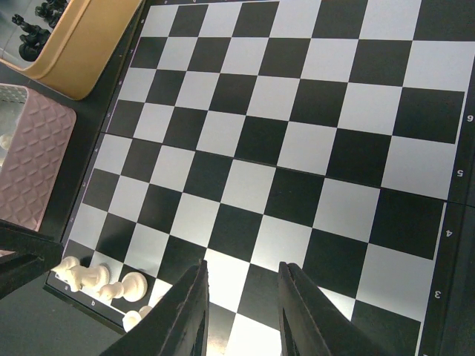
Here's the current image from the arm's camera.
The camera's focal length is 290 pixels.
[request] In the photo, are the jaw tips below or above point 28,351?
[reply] above
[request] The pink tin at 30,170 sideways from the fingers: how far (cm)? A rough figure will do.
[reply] left: 20
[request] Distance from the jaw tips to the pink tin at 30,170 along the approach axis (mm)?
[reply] 173
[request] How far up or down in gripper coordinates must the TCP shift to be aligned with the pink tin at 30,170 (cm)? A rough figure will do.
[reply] down: 4
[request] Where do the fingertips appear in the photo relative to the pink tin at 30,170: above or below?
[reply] below
